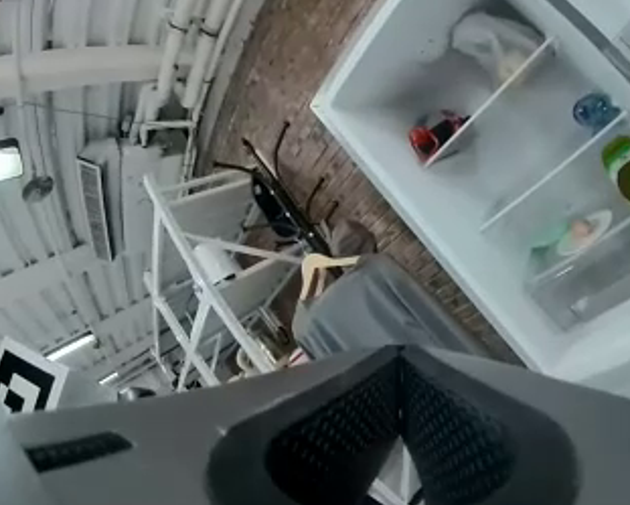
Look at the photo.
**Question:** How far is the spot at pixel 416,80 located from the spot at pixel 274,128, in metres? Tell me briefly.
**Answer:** About 1.081 m, straight-line.

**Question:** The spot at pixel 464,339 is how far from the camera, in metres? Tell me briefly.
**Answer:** Somewhere near 0.737 m.

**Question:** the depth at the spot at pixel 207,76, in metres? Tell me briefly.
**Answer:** Looks like 1.574 m.

